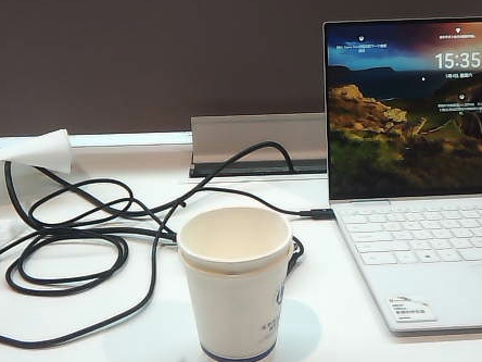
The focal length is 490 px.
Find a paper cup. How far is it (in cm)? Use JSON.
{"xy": [236, 250], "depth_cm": 34.5}
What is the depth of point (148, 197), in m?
0.586
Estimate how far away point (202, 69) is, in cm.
70.1
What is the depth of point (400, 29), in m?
0.540
